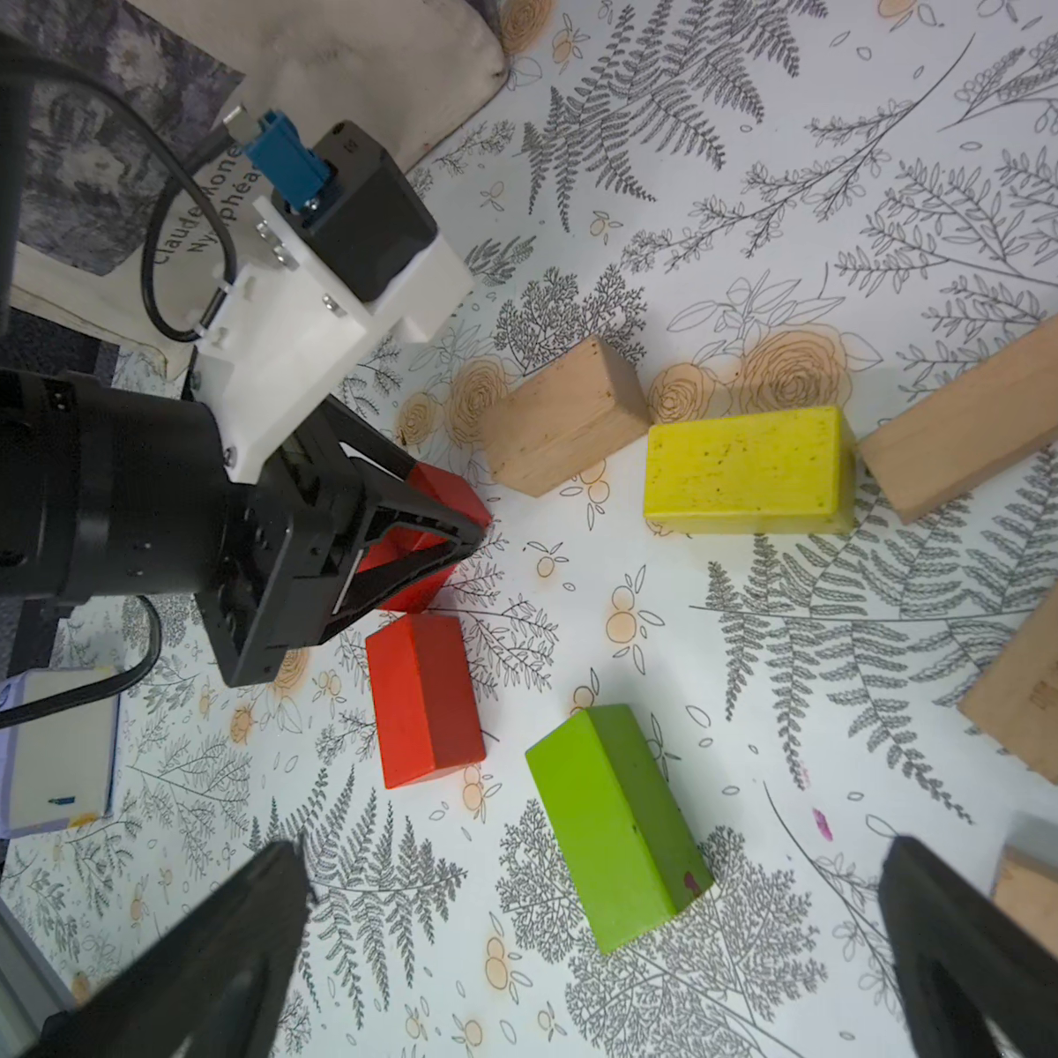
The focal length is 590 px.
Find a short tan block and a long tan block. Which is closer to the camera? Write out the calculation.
Short tan block: at (564, 417), depth ≈ 22.1 cm
Long tan block: at (1034, 391), depth ≈ 15.6 cm
Comparison: 15.6 < 22.1
Answer: long tan block
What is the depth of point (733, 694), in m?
0.198
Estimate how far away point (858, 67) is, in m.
0.211
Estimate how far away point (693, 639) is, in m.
0.208
